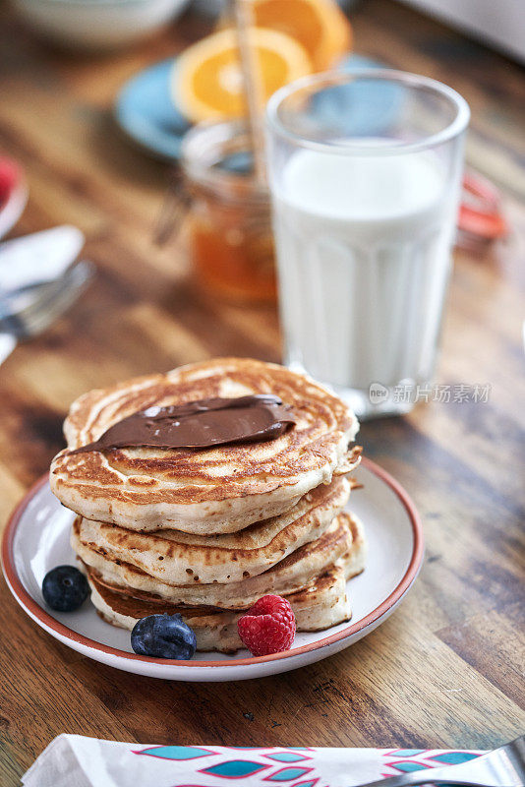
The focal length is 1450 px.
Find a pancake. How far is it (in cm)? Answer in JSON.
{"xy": [204, 470], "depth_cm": 48.5}
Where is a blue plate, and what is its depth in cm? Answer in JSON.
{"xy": [171, 126], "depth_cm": 79.0}
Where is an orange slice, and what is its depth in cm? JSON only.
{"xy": [223, 74], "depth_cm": 77.9}
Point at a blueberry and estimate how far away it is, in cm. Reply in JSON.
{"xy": [163, 637], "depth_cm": 47.0}
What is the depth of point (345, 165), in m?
0.581
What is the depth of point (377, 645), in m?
0.498
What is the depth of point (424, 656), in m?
0.494
